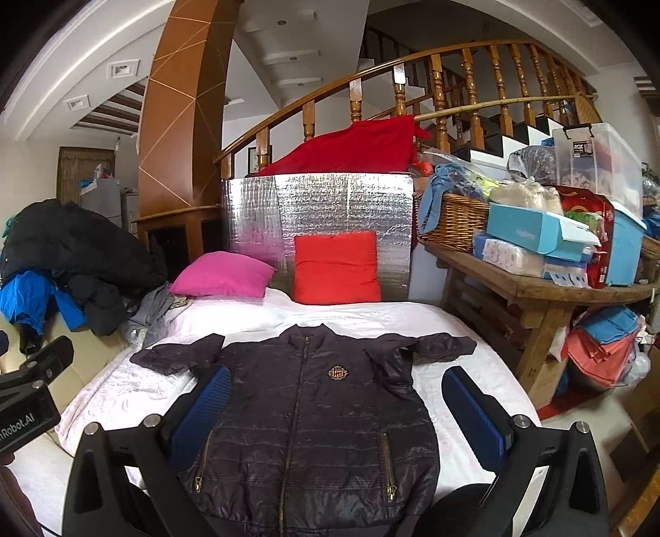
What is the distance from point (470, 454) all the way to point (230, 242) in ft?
4.406

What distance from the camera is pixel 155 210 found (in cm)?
99.2

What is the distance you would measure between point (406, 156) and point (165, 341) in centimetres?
132.0

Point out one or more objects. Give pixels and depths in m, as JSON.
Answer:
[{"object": "dark quilted zip jacket", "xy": [314, 417], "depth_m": 0.447}, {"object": "silver foil board", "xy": [322, 207], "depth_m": 1.213}, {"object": "white bed", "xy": [371, 318], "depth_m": 0.916}, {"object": "pink pillow", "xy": [223, 275], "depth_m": 0.872}, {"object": "cluttered wooden bench", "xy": [536, 285], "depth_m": 0.496}, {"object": "red pillow", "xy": [336, 273], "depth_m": 1.149}]

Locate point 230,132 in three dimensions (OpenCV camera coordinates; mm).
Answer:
(-1924, -2933, 3774)

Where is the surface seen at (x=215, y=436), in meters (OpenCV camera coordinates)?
(-0.224, 0.277, 0.385)

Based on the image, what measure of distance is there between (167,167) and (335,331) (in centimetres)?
110.1

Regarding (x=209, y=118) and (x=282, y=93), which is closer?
(x=209, y=118)

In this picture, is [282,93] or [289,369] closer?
[289,369]

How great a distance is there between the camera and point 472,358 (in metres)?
0.642

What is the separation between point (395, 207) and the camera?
1185mm

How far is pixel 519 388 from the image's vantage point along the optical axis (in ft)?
1.628

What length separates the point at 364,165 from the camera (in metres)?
1.131

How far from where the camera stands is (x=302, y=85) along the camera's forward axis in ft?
10.229

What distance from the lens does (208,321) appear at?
0.847m

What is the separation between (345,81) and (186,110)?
0.834 metres

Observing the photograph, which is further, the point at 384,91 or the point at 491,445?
the point at 384,91

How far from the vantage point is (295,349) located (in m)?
0.688
